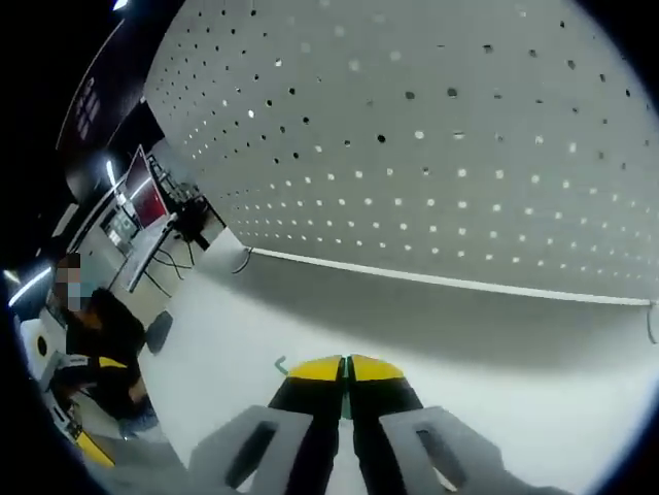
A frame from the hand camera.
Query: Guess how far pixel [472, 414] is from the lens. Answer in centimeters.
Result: 11.6
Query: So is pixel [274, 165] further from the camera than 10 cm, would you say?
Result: yep
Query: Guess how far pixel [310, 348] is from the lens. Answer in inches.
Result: 8.5
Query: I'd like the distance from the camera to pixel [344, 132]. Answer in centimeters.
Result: 13.4
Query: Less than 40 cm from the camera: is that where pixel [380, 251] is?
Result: yep
